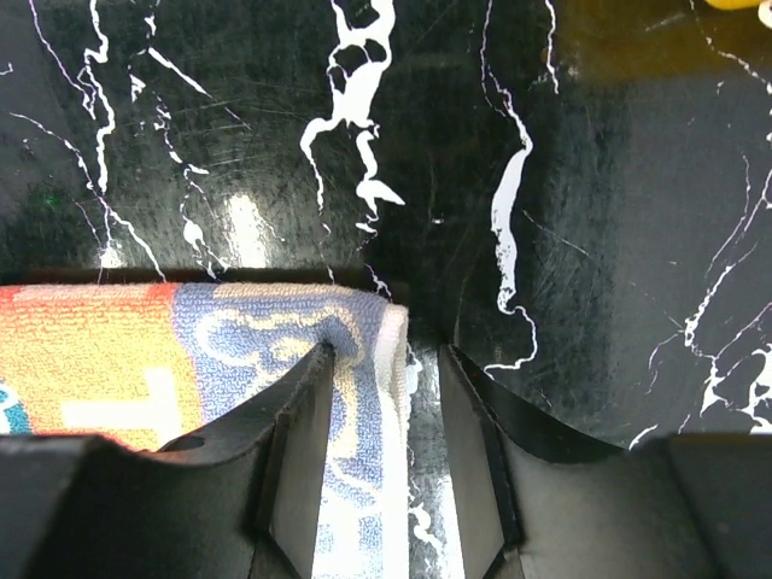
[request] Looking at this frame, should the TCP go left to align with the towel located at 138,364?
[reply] yep
